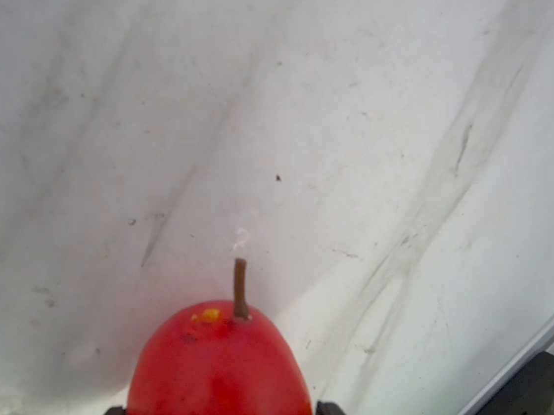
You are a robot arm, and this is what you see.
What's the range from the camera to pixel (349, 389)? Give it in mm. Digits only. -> 149
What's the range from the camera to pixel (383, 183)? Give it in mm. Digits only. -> 134
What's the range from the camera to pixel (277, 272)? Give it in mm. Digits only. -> 118
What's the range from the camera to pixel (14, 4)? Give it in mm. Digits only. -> 69
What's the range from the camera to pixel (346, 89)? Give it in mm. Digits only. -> 117
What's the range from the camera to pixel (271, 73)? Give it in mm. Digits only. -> 103
